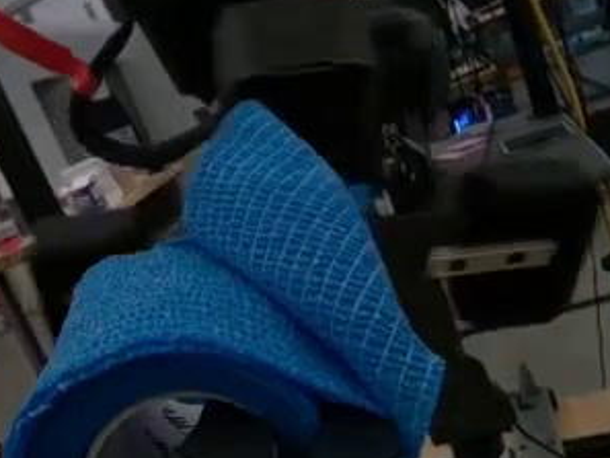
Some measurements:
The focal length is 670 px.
**the depth at the point at (506, 356)? Reply in plain English.**
Roughly 2543 millimeters from the viewpoint.

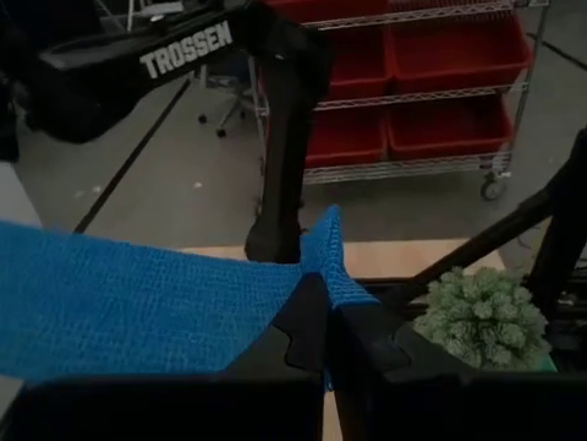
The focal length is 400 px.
**the depth at the point at (170, 202)? Reply in plain English.**
Roughly 2449 millimeters from the viewpoint.

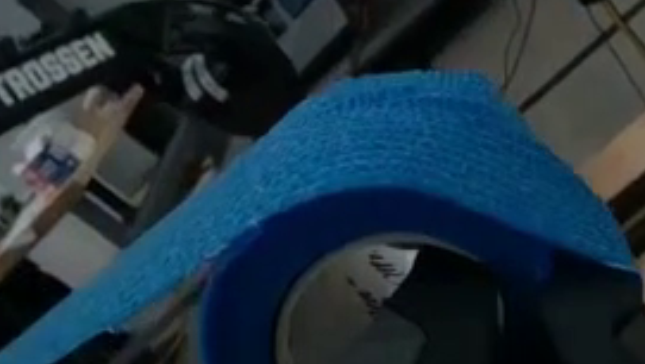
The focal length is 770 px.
**the depth at the point at (439, 165)? Reply in plain English.**
Roughly 92 millimeters from the viewpoint.

